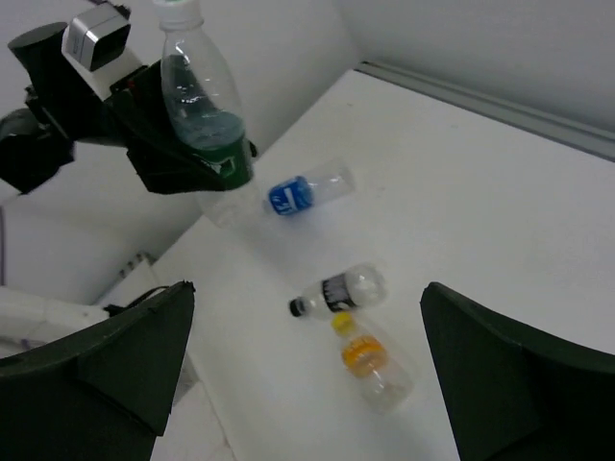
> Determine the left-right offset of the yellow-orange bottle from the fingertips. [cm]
10.2 to the right
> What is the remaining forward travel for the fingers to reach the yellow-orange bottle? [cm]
10.4
